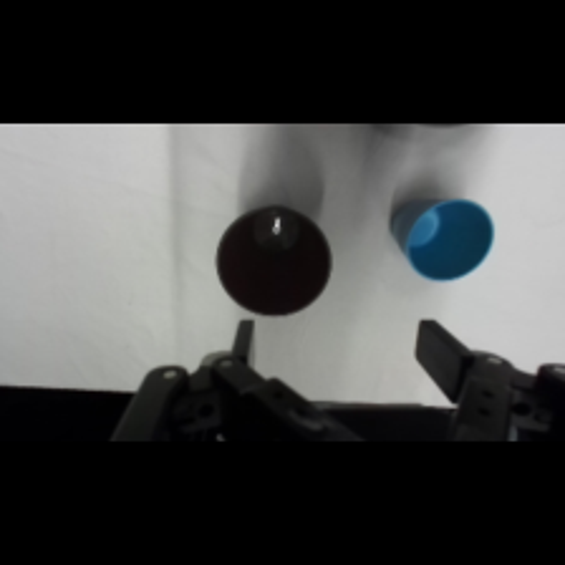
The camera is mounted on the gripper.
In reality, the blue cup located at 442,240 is 8.4 cm wide.
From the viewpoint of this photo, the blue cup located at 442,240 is 34.8 cm away.
